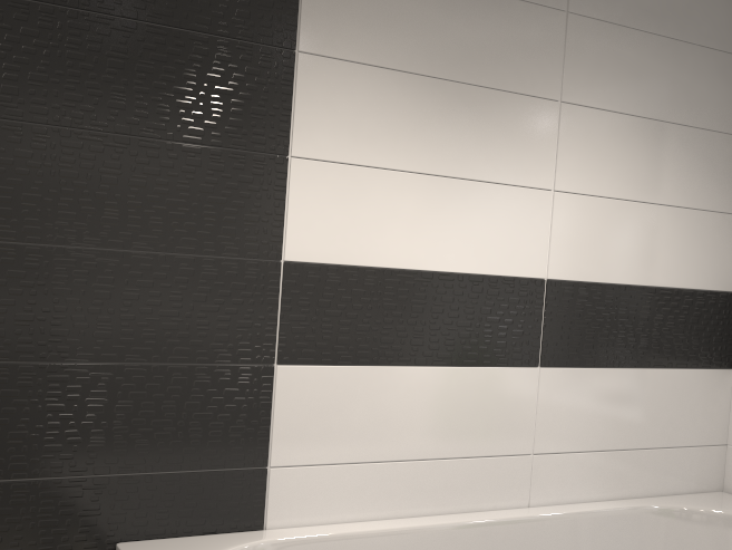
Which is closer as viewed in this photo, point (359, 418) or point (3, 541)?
point (3, 541)

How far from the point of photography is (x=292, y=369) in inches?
107

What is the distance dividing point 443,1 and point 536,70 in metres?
0.38

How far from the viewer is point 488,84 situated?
9.70 feet

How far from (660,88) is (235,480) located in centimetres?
188

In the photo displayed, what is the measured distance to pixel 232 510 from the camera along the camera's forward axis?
265cm

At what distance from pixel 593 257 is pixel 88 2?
66.7 inches

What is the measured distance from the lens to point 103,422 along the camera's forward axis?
2.48 m

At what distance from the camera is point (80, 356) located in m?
2.45

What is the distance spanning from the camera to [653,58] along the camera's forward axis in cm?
326

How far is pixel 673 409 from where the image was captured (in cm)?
338

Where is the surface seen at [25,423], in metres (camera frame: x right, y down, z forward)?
(-0.81, 0.35, 2.40)

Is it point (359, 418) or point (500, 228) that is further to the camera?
point (500, 228)

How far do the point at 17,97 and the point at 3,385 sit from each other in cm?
67

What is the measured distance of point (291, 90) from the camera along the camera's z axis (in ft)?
8.76

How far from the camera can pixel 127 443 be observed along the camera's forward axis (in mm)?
2511

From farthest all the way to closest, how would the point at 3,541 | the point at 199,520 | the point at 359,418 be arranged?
the point at 359,418 > the point at 199,520 > the point at 3,541

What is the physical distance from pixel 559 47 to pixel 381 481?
4.73 feet

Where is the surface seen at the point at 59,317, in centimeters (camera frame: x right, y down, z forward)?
(-73, 10, 242)

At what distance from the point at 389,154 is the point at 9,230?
103 cm

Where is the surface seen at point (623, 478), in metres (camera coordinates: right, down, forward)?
(0.88, 0.69, 3.29)

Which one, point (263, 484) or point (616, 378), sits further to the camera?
point (616, 378)

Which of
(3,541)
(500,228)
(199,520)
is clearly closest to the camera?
(3,541)
